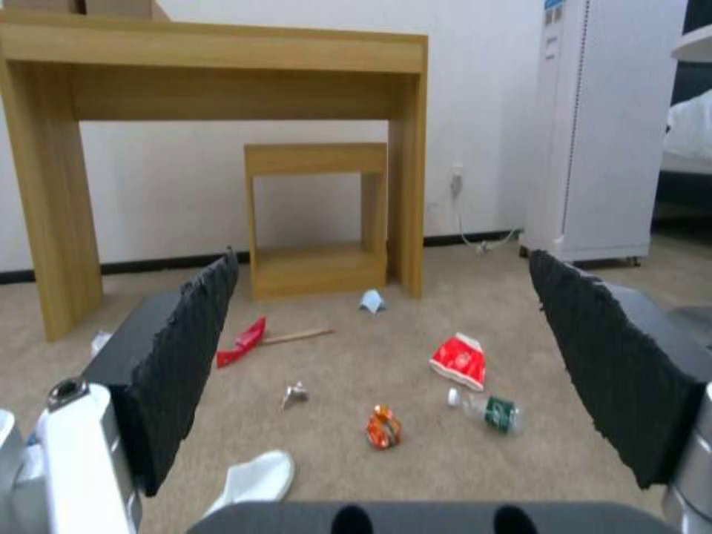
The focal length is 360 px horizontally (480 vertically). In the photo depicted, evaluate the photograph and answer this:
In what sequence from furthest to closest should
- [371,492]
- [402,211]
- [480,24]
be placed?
[480,24] → [402,211] → [371,492]

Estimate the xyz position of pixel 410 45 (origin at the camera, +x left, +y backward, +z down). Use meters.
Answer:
(-0.199, -1.324, -0.624)

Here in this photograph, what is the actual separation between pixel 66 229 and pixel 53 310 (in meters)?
0.237

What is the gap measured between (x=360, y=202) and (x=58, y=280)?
136.3cm

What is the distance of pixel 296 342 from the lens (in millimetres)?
1196

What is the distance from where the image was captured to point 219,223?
186.9cm

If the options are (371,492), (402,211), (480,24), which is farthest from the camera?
(480,24)

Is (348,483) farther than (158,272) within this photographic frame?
No

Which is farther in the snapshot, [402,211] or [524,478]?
[402,211]

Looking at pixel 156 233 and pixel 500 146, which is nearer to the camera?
pixel 156 233

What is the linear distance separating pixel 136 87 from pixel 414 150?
113.1cm

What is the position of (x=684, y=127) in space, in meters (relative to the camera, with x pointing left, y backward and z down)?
(-2.010, -2.167, -0.646)

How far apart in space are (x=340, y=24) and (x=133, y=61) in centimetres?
104.7

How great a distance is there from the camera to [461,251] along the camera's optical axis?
2.099m

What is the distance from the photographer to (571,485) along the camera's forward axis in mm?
716

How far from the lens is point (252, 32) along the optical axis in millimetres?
1196

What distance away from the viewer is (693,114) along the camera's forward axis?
6.971 ft

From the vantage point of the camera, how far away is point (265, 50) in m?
1.217

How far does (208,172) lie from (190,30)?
0.733 metres

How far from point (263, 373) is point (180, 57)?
81.8cm

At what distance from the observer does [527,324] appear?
131.3 centimetres

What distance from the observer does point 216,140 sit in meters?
1.800

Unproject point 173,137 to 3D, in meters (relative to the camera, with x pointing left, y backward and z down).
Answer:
(0.912, -1.750, -0.484)
